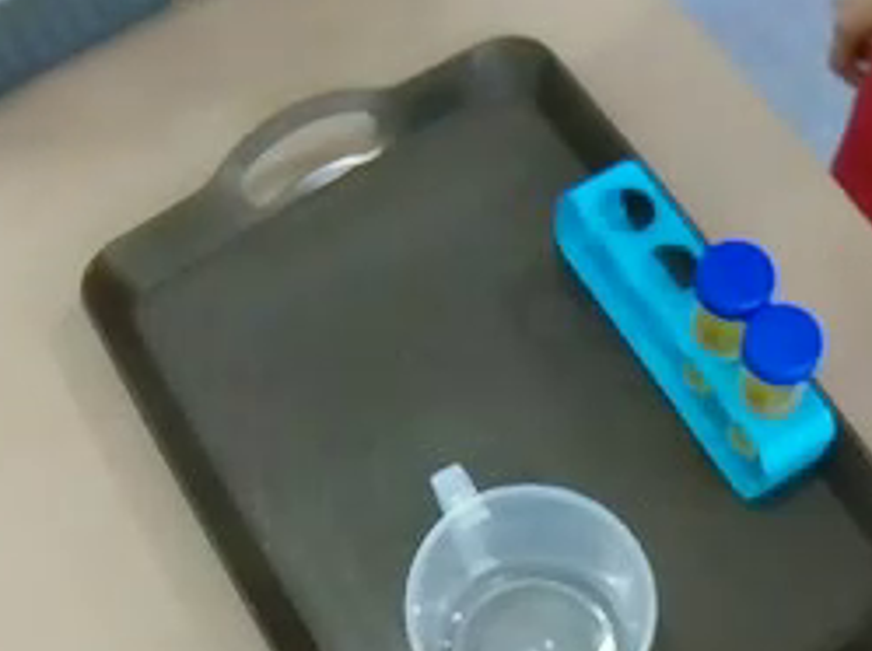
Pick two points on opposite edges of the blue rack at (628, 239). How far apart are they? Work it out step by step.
Real size: about 17.2 cm
Edge pixels: (584, 184), (801, 472)
Apparent size = sqrt((801 - 584)^2 + (472 - 184)^2) = 361 px
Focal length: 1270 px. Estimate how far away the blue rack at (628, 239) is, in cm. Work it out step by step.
Distance = focal length * real size / apparent size = 1270 * 17.2 / 361 = 60.5 cm
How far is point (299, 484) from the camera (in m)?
0.617
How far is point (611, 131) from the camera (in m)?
0.651
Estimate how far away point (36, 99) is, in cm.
71.6
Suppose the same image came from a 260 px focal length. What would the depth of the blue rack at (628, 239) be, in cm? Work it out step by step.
Distance = focal length * real size / apparent size = 260 * 17.2 / 361 = 12.4 cm
